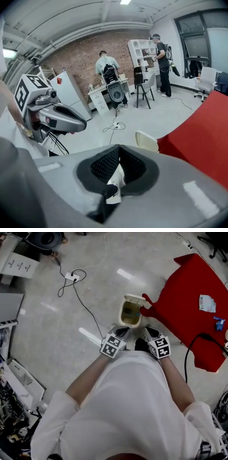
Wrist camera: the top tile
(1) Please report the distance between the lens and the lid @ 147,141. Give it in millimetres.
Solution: 423 mm
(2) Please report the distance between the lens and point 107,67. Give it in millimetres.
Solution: 1164 mm
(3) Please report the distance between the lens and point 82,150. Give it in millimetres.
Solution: 1220 mm
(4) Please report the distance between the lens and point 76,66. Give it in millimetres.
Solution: 1732 mm
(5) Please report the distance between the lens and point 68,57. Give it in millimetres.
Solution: 1518 mm
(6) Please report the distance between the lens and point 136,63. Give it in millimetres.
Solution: 1884 mm
